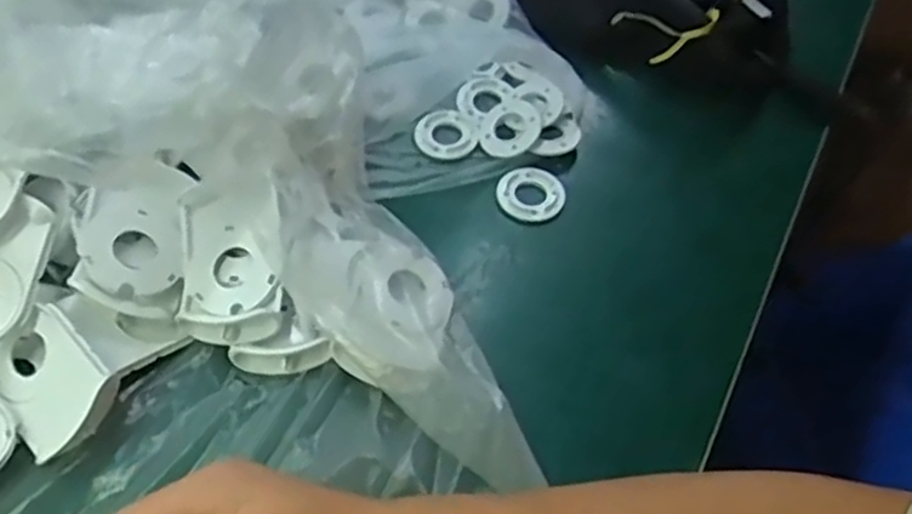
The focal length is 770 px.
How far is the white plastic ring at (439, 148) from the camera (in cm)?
53.8
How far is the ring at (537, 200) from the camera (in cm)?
51.1
